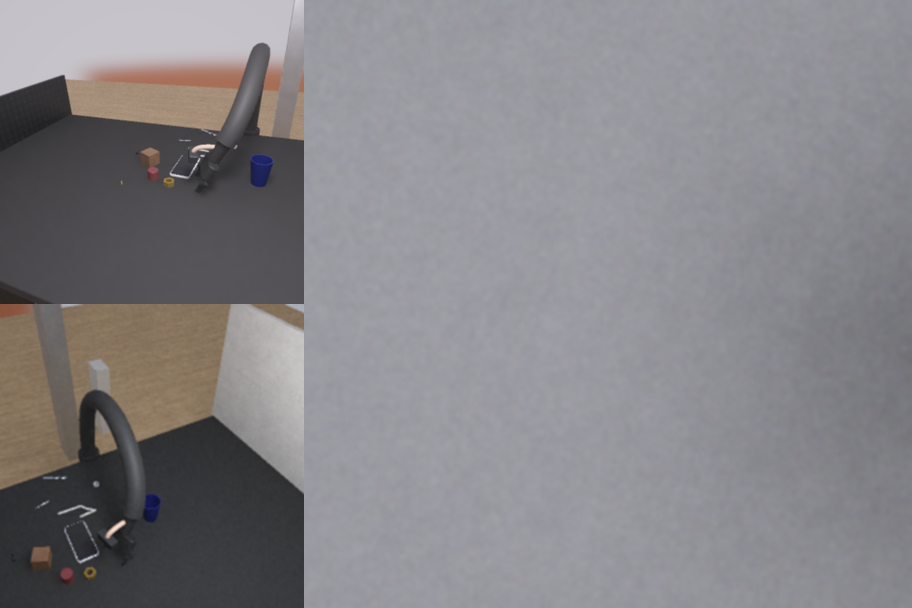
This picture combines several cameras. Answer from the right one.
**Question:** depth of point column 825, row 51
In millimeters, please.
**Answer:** 105 mm

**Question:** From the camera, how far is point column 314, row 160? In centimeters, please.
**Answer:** 10.3 cm

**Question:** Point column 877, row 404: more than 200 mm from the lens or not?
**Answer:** no

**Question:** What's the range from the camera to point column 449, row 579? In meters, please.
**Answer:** 0.099 m

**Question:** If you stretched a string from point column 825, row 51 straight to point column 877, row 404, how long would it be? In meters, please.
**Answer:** 0.028 m

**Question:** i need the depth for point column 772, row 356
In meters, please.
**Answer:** 0.102 m

